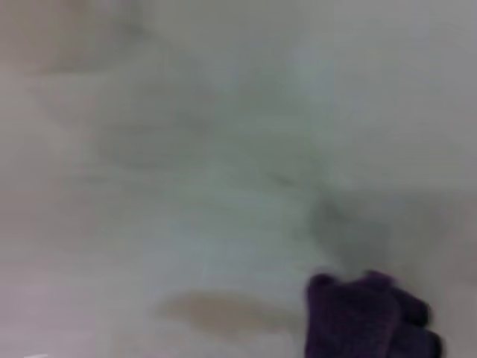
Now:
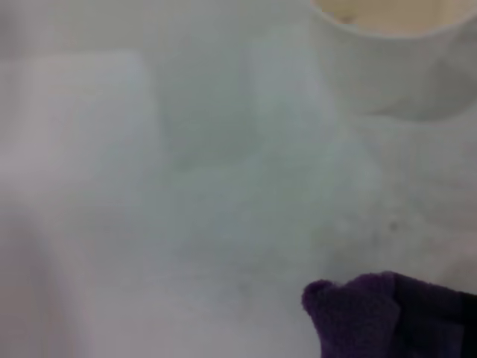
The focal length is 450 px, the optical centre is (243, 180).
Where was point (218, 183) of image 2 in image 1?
out of view
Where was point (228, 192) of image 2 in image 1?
out of view
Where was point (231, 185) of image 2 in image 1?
out of view
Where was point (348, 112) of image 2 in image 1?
[8, 79]
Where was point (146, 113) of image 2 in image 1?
out of view
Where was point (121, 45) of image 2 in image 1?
out of view
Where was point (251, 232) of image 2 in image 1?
out of view
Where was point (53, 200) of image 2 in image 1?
out of view
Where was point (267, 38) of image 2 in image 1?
out of view
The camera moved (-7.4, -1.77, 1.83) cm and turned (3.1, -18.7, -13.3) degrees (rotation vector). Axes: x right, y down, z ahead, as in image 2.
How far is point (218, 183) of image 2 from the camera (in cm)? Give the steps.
In image 1: out of view, so can't triangulate
Estimated depth ≈ 21.6 cm
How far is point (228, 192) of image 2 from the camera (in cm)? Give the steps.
In image 1: out of view, so can't triangulate
Estimated depth ≈ 21.6 cm
